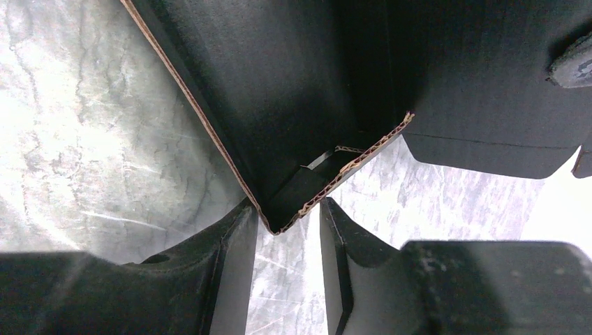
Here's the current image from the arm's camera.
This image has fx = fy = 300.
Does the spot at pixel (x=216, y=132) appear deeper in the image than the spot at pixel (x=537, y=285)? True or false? True.
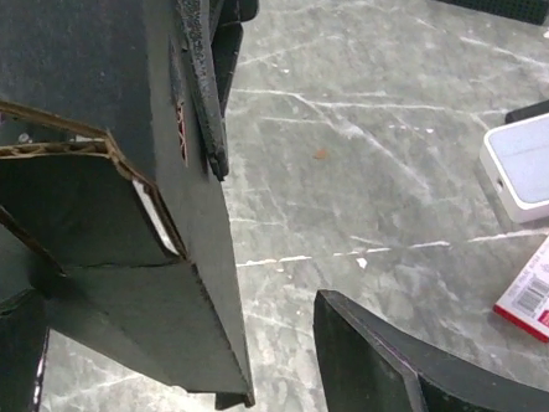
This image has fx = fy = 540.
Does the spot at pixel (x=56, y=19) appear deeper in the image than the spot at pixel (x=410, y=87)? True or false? False.
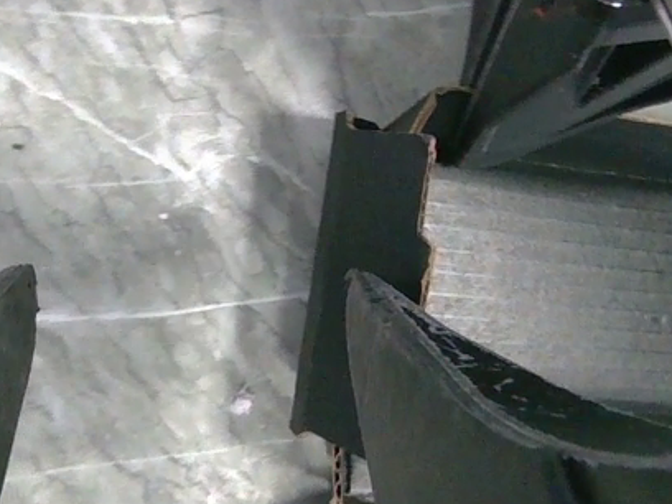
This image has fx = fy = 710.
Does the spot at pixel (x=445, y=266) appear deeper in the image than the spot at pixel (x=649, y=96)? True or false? True.
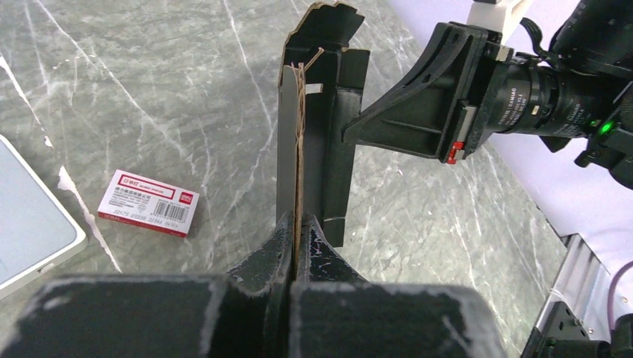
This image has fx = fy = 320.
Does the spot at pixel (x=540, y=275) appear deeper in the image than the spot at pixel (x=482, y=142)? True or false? True.
